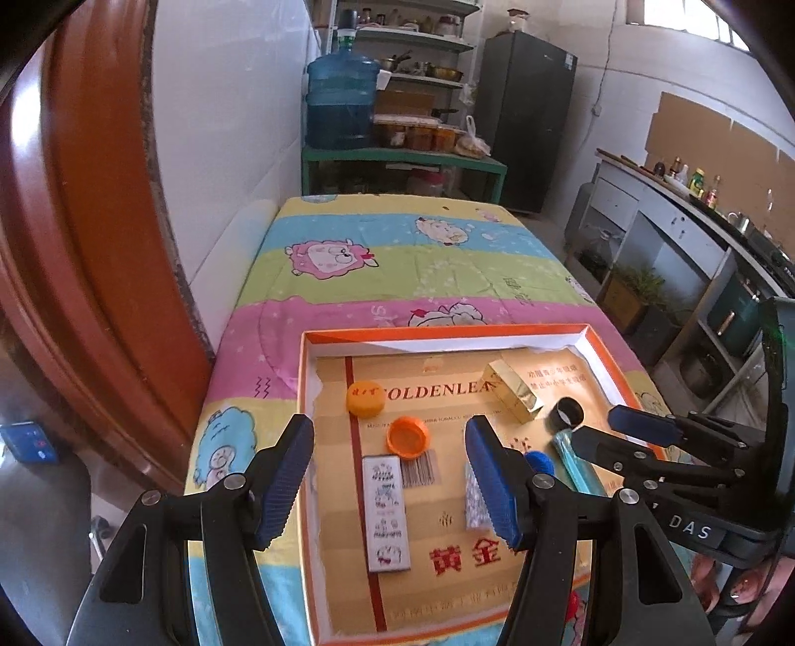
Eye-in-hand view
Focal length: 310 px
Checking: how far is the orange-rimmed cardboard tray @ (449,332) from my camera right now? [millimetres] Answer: roughly 268 millimeters
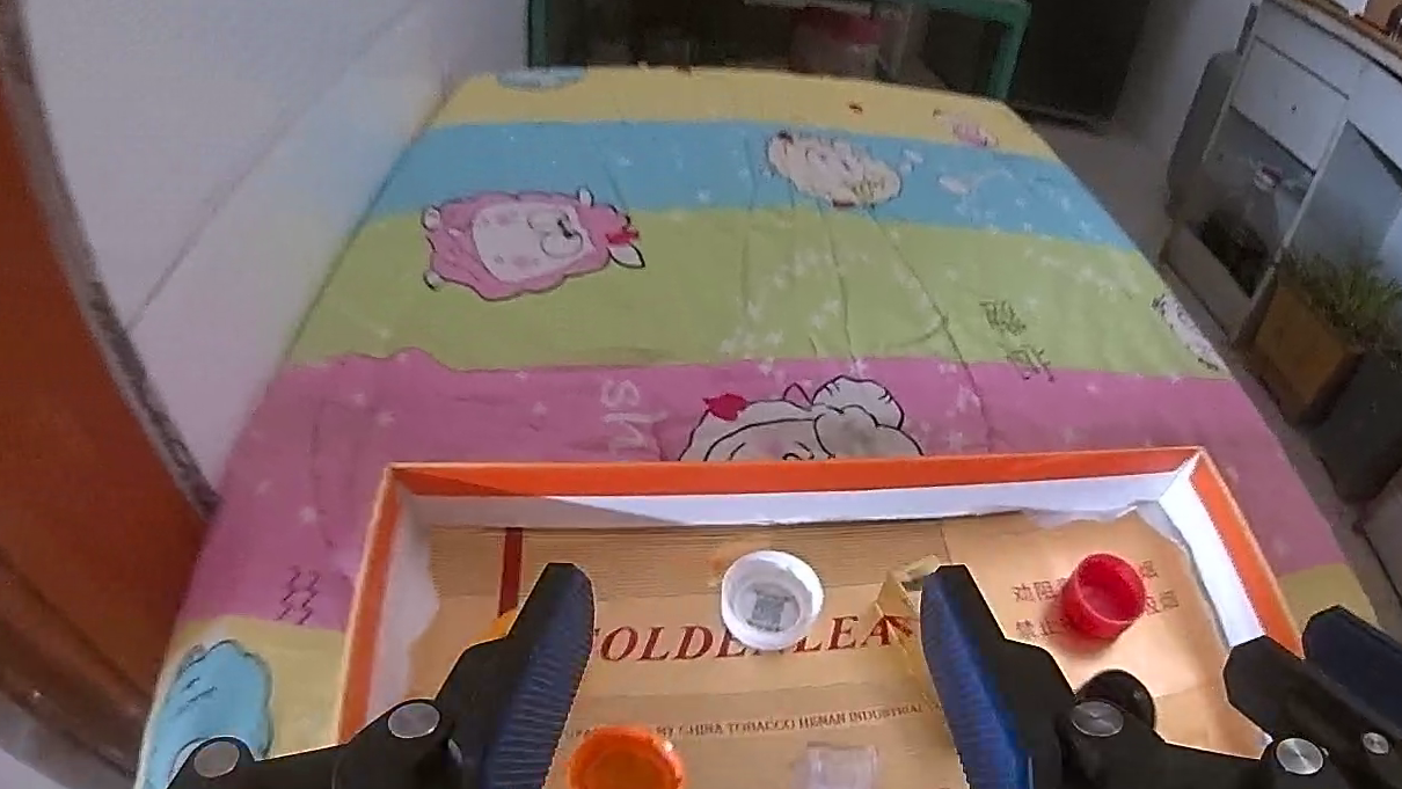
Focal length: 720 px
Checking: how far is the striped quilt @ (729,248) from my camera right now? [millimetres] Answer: roughly 365 millimeters
